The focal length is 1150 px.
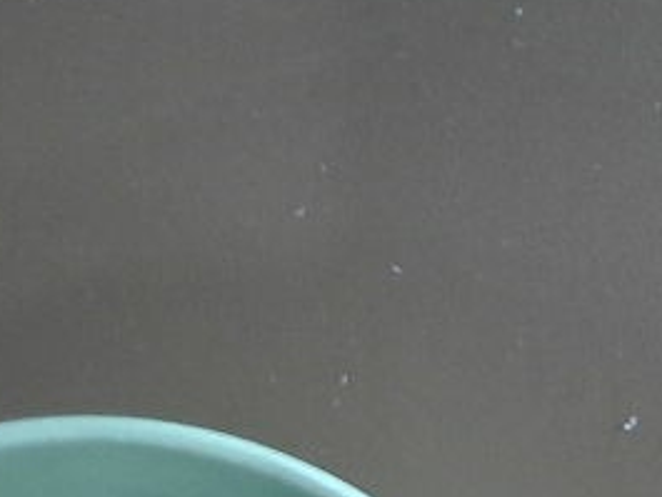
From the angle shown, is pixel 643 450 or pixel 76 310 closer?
pixel 643 450

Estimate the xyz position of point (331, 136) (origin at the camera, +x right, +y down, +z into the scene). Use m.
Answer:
(0.000, -0.020, 0.206)

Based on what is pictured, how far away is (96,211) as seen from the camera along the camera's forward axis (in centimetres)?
21.2

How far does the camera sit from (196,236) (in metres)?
0.208

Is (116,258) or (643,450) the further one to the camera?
(116,258)

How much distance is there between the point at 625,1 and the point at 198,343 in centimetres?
9.5

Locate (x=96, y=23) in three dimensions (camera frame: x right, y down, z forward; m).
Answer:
(-0.041, -0.040, 0.216)

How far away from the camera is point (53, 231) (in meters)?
0.213

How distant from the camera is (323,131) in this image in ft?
0.677

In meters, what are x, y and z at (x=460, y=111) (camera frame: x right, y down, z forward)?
(0.023, -0.024, 0.202)

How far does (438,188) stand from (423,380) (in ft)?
0.110

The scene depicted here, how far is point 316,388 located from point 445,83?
5.8cm

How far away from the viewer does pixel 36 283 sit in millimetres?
212

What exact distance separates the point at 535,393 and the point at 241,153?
0.218ft

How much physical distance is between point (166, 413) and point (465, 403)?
5.2cm

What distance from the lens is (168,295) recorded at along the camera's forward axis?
0.681 ft

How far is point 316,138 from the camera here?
206mm

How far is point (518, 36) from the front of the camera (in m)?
0.202

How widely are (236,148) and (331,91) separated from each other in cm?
1.9

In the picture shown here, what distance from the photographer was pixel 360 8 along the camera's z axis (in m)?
0.208
